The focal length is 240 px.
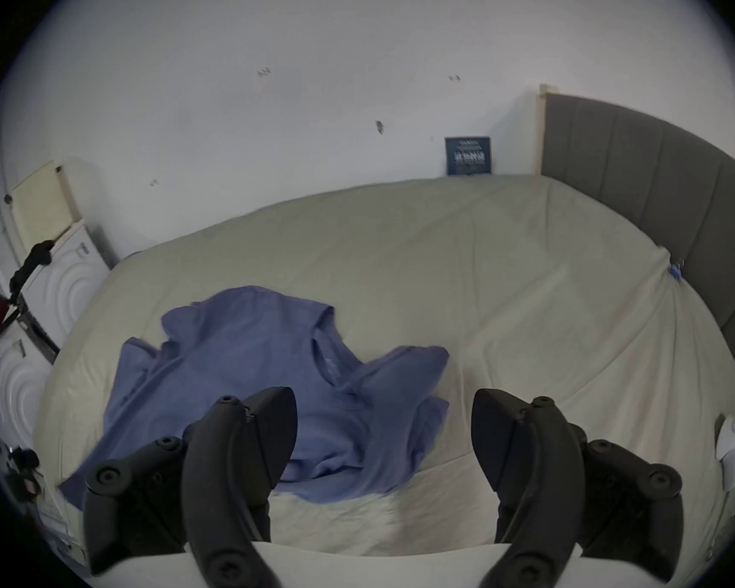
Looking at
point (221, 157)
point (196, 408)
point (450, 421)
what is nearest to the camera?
point (450, 421)

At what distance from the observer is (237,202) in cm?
81.6

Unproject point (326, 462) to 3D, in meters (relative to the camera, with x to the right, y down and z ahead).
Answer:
(-0.039, 0.153, 0.186)

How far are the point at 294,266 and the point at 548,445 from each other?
45.6 centimetres

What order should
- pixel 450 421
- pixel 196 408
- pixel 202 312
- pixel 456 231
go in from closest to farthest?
pixel 450 421, pixel 196 408, pixel 202 312, pixel 456 231

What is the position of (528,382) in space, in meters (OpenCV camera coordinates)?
(0.171, 0.098, 0.213)

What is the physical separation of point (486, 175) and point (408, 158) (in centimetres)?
27.2

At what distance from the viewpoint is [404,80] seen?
0.561m

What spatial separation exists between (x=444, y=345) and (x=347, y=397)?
0.410 feet

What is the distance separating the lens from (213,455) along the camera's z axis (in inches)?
1.97

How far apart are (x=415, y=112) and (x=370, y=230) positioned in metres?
0.501

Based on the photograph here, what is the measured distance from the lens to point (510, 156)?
711mm

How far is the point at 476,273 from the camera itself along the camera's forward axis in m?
0.344

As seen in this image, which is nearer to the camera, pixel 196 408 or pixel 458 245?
pixel 196 408

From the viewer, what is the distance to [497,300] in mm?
297

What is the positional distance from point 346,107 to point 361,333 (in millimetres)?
720

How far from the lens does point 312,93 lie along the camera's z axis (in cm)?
58.3

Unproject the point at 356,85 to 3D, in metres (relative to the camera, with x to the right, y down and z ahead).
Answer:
(-0.045, -0.650, 0.574)

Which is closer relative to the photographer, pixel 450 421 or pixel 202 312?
pixel 450 421

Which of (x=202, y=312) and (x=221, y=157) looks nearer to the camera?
(x=202, y=312)

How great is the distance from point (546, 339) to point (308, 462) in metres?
0.297

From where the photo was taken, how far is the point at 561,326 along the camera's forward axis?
24.4 centimetres

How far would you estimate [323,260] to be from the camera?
0.444 m
